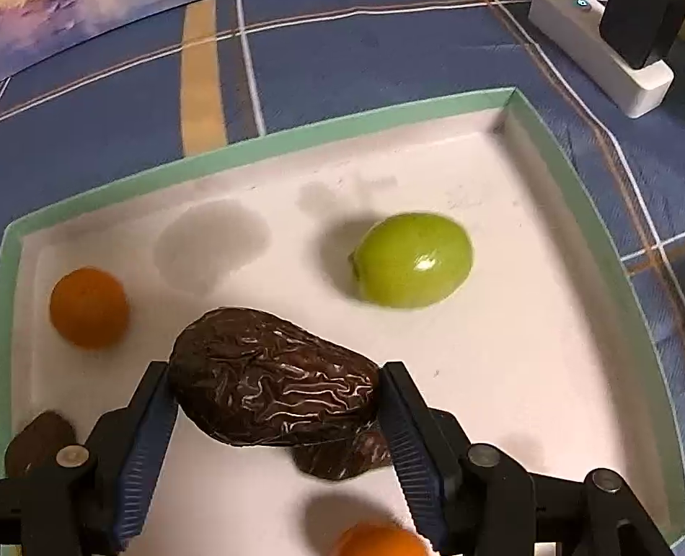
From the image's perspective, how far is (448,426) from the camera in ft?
0.283

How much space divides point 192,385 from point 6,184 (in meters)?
0.256

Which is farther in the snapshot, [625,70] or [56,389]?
[625,70]

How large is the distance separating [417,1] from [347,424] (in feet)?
1.004

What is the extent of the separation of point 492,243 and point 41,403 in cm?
23.7

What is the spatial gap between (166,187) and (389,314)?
12.5 cm

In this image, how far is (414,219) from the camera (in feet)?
0.561

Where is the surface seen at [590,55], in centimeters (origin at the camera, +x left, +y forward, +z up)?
(-17.6, 23.9, 14.5)

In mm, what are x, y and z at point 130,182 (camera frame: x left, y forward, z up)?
(104, 198, 47)

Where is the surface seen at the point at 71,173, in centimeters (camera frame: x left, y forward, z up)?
(16.7, 23.3, 6.5)

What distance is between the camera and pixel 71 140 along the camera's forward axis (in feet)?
0.804

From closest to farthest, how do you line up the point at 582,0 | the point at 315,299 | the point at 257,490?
the point at 257,490
the point at 315,299
the point at 582,0

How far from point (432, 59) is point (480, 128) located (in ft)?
0.215

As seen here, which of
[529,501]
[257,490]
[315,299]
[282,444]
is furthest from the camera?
[315,299]

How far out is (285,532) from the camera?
15.8cm

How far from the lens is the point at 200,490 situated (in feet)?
0.541

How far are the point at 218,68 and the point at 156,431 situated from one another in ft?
0.795

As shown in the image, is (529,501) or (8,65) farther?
(8,65)

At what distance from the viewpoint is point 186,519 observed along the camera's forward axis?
16.0 cm

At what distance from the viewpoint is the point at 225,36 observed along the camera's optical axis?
0.274m

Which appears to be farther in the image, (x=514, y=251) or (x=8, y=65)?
(x=8, y=65)

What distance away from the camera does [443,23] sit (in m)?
0.270

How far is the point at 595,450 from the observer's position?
0.532 ft
